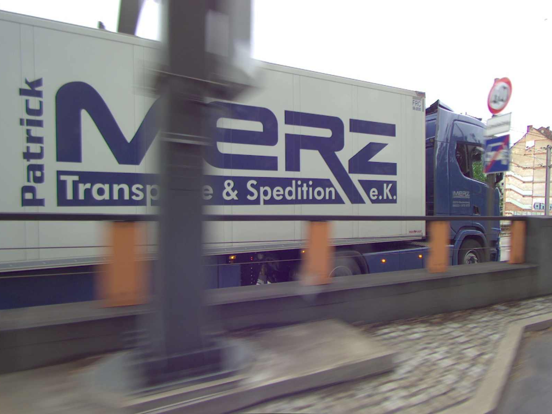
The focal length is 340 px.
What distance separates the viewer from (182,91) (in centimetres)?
225

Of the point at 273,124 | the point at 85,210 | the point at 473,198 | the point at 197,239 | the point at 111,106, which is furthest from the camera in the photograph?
the point at 473,198

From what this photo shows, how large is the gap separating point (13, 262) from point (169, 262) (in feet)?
5.65

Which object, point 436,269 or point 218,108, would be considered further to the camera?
point 436,269

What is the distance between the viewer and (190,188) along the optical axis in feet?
7.48

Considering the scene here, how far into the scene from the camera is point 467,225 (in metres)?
7.77

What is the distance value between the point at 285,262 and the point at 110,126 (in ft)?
10.3

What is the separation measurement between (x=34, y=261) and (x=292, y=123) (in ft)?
12.8

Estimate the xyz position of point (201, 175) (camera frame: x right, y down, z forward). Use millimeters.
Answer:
(-493, -201, 2272)

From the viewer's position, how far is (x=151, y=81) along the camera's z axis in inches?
88.5

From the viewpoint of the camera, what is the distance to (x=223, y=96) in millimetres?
2506

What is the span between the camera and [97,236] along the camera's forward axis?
273cm

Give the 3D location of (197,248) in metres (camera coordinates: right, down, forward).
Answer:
(-0.53, 0.27, 2.28)

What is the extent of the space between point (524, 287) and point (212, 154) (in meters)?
5.57

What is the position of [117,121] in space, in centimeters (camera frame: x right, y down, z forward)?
(-205, -105, 440)

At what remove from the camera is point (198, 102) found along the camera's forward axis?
2.24 metres

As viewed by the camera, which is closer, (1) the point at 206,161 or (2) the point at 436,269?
(1) the point at 206,161

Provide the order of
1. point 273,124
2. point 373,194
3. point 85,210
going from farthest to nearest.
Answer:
point 373,194
point 273,124
point 85,210

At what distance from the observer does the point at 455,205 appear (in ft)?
24.8

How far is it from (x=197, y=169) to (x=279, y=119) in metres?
3.33

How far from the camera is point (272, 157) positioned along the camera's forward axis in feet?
17.6

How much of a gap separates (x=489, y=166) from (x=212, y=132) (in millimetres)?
5450

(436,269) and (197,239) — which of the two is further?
(436,269)
